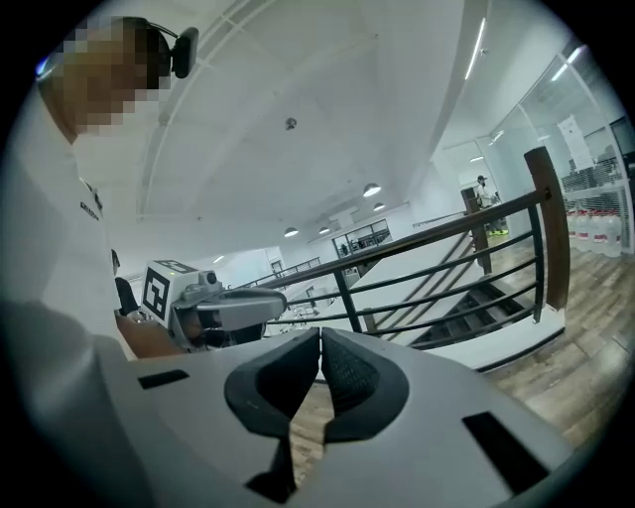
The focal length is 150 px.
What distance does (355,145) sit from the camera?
309.5 centimetres

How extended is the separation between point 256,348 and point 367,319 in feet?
8.570

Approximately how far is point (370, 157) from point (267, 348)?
465.7cm

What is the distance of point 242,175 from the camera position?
283.6 cm

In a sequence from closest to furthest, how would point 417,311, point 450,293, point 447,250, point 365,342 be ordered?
point 365,342, point 450,293, point 447,250, point 417,311

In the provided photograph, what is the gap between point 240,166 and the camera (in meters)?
2.608

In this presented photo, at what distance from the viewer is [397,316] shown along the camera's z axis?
89.71 inches

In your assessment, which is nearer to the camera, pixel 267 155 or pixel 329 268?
pixel 329 268

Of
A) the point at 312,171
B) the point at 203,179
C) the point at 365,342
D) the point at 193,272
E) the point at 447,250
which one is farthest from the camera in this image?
the point at 312,171

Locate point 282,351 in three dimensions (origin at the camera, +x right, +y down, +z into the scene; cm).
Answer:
(-2.1, 5.2, 7.2)

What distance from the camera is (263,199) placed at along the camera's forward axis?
3.908 meters

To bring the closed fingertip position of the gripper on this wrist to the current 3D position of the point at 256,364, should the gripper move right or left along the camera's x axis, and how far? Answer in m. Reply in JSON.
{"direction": "left", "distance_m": 0.024}

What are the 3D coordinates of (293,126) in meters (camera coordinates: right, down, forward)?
(-0.380, -1.741, 1.629)

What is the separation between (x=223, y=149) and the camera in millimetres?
2090

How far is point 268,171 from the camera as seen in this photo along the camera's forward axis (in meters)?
3.055

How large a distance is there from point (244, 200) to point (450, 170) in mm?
4859

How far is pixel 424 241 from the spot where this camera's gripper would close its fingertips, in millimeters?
908

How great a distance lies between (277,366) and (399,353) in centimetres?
6.2

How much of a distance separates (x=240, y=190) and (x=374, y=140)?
136.30 inches

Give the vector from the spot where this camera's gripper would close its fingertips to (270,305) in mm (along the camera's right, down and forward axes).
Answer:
(-54, 6, 63)

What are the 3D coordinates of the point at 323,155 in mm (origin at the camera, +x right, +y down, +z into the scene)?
(57, -2397, 3176)

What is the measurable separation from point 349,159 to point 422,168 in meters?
1.818

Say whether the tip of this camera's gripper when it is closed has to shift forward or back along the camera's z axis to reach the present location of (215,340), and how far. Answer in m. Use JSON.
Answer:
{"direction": "forward", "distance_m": 0.056}

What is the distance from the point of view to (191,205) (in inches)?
110.36

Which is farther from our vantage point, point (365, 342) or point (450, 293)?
point (450, 293)

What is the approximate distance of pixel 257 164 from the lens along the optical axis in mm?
2756

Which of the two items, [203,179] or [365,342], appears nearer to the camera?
[365,342]
